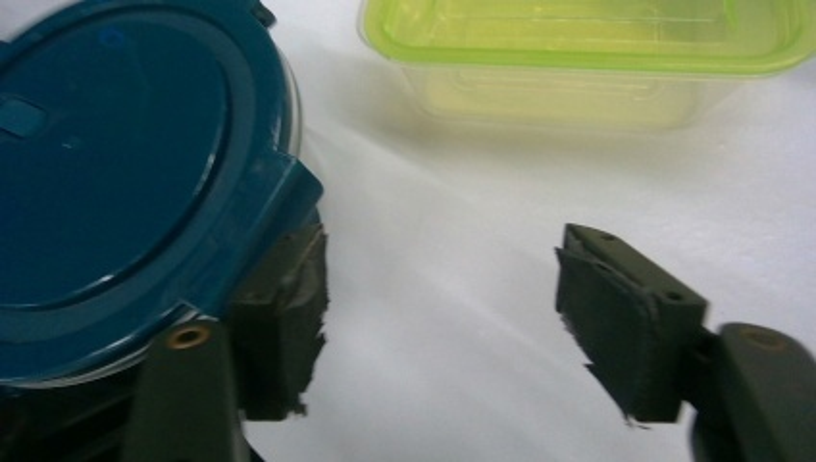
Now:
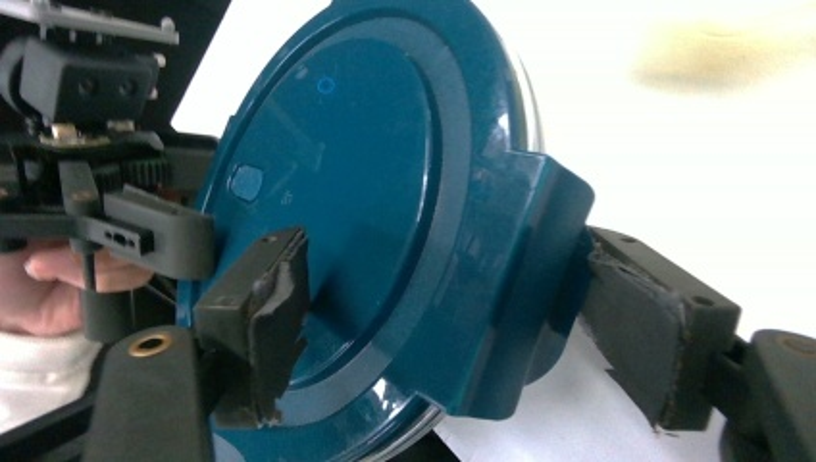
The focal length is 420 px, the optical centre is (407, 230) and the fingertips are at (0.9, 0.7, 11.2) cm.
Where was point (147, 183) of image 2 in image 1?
out of view
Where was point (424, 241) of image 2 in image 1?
[200, 206]
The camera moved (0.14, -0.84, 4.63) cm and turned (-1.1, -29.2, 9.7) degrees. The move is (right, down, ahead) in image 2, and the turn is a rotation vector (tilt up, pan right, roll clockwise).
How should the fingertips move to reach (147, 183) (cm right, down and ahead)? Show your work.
Same point in image 1: out of view, so can't triangulate
Depth ≈ 20.1 cm
Right of the camera ≈ -12.6 cm
Down from the camera ≈ -2.3 cm
From the fingertips = (right, down, depth) − fingertips = (-12.6, -2.3, 20.1) − (0.9, 0.7, 11.2) = (-13.5, -3.0, 8.9) cm
Would closing now pinch that exact spot? no
